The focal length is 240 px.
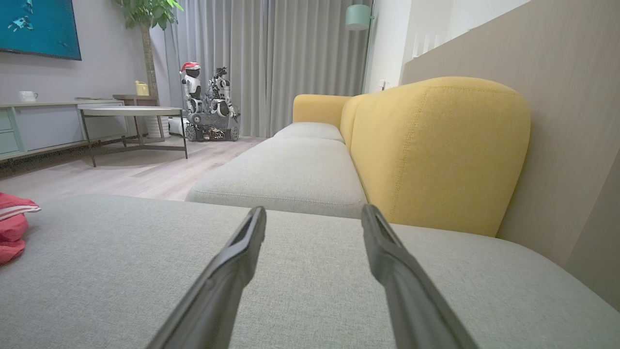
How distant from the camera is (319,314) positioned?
0.255 meters

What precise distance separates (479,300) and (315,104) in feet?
9.227

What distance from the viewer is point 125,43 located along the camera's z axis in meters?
2.751

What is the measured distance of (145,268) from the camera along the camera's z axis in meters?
0.303

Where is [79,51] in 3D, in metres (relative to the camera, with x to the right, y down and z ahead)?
(-2.228, -1.380, 2.174)

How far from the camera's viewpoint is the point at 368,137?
0.941 m

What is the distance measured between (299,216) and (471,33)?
94.8cm

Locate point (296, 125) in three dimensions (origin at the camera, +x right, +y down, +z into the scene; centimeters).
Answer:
(-14.3, -68.9, 240.5)

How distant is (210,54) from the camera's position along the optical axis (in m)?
3.490

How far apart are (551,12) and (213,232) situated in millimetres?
870

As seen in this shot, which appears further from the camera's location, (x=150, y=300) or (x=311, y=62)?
(x=311, y=62)

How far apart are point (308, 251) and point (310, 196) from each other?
13.35 inches

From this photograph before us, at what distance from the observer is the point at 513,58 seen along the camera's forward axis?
0.633m

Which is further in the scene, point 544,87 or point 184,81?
point 184,81

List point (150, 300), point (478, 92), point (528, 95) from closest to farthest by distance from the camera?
point (150, 300), point (478, 92), point (528, 95)

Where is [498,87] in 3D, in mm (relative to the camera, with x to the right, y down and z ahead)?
(421, -240, 521)

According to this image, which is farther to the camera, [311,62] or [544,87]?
[311,62]

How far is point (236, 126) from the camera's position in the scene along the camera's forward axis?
11.142 feet

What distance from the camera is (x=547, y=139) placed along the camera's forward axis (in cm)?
51.2

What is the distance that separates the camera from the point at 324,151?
3.809 ft

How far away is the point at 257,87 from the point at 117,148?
2.025 m

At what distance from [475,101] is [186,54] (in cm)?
417.2

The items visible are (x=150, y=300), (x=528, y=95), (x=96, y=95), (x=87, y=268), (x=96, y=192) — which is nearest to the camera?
(x=150, y=300)
